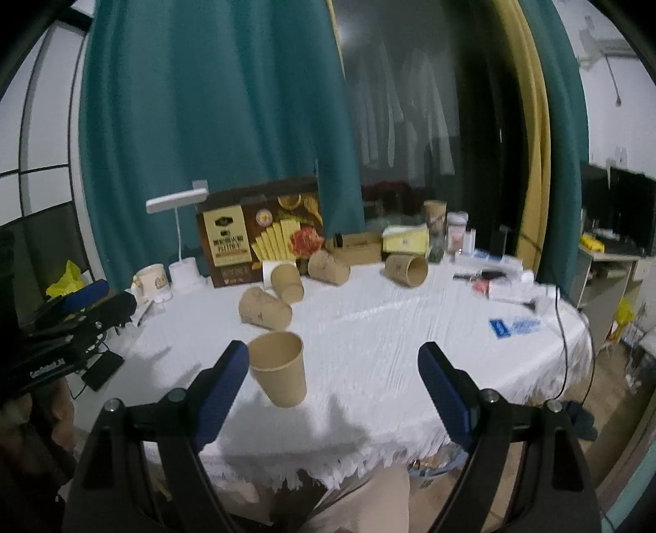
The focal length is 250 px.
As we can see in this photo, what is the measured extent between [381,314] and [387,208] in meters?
0.811

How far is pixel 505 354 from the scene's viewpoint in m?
0.306

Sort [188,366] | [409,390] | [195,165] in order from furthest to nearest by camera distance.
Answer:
[195,165], [188,366], [409,390]

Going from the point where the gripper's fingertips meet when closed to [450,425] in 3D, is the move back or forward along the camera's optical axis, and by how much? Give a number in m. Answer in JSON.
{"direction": "back", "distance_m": 0.057}

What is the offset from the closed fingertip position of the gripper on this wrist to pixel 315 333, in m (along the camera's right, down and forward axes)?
(-0.030, 0.068, 0.305)

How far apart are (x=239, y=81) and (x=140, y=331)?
0.709m

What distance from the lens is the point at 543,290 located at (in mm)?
386

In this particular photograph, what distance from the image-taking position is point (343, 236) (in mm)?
751

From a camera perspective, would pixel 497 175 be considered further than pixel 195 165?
Yes

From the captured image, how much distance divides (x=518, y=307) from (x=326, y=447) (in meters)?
0.434

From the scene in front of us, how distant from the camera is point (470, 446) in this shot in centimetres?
5.7

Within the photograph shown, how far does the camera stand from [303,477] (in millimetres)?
269

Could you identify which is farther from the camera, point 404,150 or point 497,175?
point 404,150

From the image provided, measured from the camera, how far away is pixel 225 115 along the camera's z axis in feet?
1.824

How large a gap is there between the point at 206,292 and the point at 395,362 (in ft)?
1.730

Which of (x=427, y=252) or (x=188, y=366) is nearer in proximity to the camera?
(x=188, y=366)

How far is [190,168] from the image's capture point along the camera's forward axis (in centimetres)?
60.6

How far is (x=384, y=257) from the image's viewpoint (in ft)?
2.256

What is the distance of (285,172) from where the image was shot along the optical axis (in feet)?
2.298

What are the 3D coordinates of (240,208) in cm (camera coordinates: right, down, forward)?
(-23.0, -16.5, 58.1)

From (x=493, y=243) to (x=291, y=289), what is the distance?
20.35 inches

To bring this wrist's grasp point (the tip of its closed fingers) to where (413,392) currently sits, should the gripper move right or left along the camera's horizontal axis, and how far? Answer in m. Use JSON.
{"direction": "right", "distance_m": 0.104}

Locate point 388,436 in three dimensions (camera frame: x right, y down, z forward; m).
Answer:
(0.066, 0.190, 0.244)

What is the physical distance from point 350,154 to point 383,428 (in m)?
0.631

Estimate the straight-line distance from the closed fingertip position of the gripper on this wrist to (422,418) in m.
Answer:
0.210

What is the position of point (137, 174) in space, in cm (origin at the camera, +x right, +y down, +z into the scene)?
(-60.6, -31.1, 56.1)

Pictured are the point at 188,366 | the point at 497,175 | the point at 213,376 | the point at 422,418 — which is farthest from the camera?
the point at 497,175
